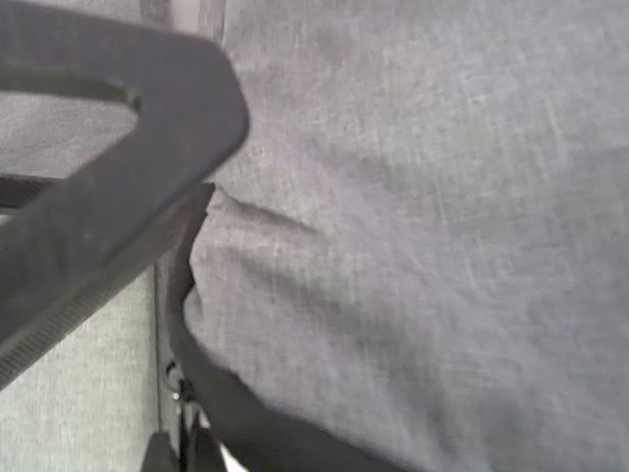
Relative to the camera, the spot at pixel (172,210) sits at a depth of 6 cm.
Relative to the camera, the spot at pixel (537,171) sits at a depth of 11 cm.
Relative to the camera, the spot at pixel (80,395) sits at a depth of 15 cm.
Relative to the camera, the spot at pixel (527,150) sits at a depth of 12 cm.
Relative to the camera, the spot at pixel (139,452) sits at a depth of 15 cm.
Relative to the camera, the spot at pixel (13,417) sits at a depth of 16 cm.
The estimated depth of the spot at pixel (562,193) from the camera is 11 cm.
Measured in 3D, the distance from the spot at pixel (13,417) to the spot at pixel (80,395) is 3 cm.
